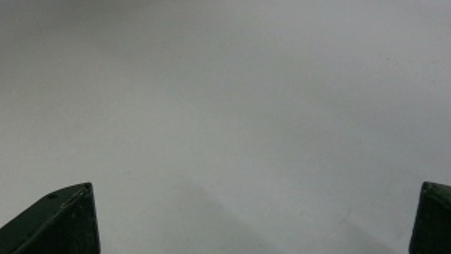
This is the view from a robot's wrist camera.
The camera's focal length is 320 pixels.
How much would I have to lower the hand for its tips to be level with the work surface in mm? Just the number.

19

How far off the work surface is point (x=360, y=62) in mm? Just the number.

0

